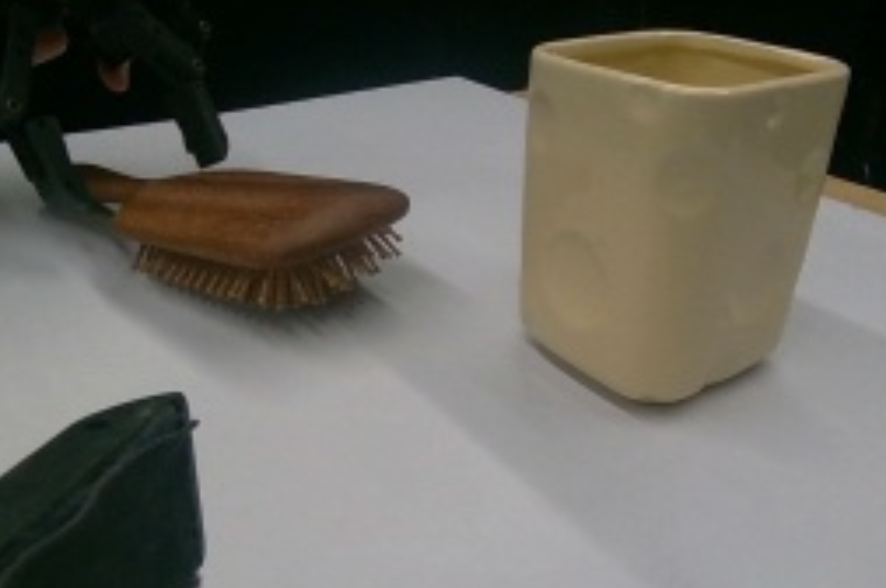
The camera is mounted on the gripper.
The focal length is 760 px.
Edge to edge, how wide is the cream square cup? 0.10 metres
the depth at the hairbrush? 0.30 metres
Could you work out the distance between the cream square cup at (677,215) and the hairbrush at (246,215)? 0.17 metres
What is the distance between the camera and the cream square cup? 0.22 metres
